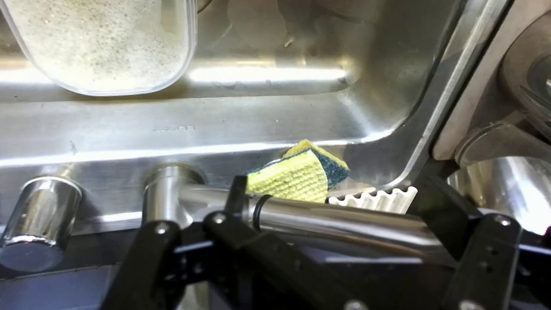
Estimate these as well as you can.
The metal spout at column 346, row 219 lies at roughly 16.8 centimetres from the camera.
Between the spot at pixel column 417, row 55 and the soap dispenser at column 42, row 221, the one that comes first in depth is the soap dispenser at column 42, row 221.
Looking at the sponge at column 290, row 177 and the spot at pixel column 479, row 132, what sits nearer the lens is the sponge at column 290, row 177.
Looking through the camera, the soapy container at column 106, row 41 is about 29.7 centimetres away.
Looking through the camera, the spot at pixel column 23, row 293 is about 33.8 centimetres away.
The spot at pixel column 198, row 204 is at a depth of 25.1 centimetres.
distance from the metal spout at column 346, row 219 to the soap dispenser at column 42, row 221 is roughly 22.9 centimetres
